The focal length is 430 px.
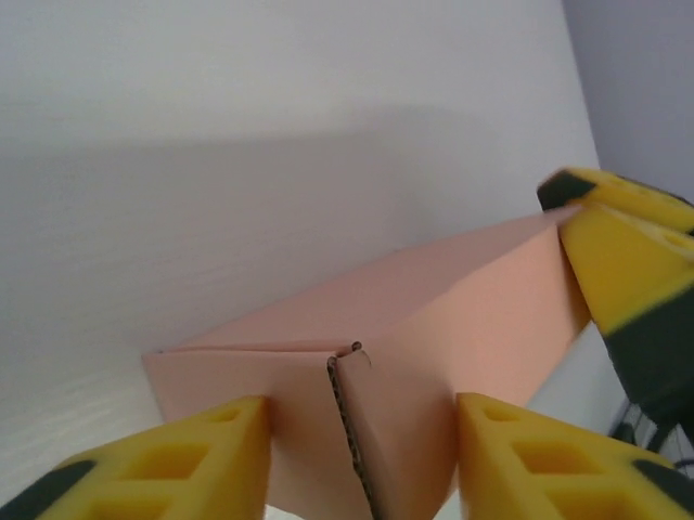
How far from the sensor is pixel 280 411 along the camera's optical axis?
0.089 m

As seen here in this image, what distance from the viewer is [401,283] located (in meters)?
0.131

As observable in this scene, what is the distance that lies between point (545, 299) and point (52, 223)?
0.159 meters

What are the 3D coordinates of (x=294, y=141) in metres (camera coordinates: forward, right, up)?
(0.208, -0.024, 0.058)

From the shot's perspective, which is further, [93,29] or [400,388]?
[93,29]

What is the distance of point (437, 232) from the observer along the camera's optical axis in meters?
0.286

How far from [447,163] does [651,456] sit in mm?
263

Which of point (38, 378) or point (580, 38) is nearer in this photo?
point (38, 378)

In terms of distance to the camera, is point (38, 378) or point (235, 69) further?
point (235, 69)

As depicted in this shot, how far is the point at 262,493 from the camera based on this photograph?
0.092 m

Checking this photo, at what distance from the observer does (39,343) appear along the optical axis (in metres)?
0.127

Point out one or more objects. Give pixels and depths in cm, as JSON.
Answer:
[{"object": "box", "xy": [434, 314], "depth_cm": 9.5}]

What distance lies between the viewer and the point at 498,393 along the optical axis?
0.108m

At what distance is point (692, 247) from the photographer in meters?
0.124

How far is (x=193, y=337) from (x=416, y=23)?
0.879 ft

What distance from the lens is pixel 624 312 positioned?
13.2 cm

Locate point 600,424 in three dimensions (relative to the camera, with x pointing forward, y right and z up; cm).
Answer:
(43.9, 26.8, -17.1)

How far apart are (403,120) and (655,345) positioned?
193 mm
